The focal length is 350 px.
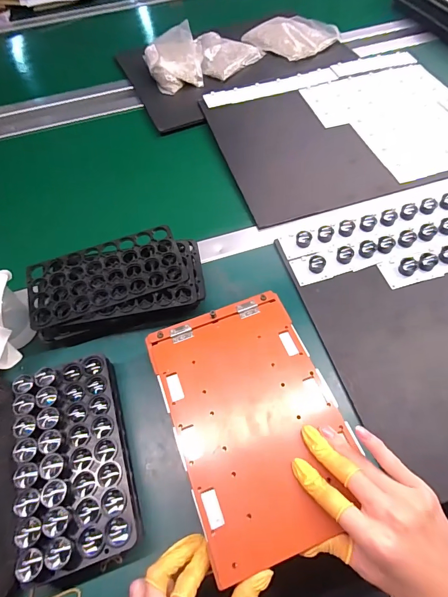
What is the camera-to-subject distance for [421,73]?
0.72m

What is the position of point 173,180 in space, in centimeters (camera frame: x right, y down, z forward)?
(-11.2, -26.4, 78.1)

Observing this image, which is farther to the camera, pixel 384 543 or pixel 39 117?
pixel 39 117

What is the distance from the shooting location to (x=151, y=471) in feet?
1.22

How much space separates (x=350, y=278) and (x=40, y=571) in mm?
452

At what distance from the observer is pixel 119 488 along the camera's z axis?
1.084ft

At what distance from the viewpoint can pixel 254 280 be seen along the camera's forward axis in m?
0.49

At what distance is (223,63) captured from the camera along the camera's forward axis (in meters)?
0.76

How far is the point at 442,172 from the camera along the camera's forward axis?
0.57 metres

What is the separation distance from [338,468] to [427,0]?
3.298 ft

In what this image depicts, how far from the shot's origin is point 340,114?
2.174 feet

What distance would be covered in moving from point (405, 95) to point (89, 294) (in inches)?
27.34

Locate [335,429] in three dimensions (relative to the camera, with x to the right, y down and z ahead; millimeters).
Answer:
(110, 128, 342)

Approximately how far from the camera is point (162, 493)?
36.6 cm

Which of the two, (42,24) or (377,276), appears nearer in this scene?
(377,276)

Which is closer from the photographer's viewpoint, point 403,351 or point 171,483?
point 171,483

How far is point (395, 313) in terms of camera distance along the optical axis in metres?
0.45

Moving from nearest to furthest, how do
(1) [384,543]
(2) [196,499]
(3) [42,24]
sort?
(1) [384,543]
(2) [196,499]
(3) [42,24]

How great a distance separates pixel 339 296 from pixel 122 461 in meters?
0.32

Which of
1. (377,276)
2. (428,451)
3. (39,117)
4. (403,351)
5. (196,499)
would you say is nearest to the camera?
(196,499)

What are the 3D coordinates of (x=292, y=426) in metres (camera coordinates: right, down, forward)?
(0.068, 0.127, 0.347)

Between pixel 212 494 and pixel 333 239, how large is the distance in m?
0.37

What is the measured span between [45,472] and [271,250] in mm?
382
